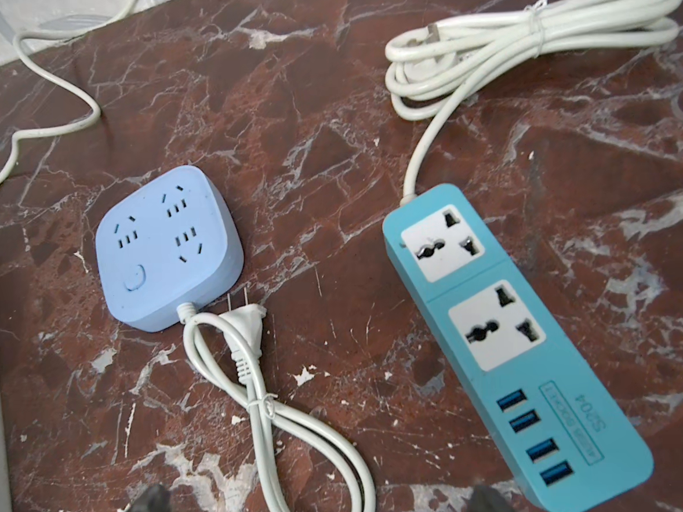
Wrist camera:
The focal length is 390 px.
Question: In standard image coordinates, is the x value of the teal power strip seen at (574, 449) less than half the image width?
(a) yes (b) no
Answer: (b) no

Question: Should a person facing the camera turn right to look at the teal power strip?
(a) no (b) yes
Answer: (a) no

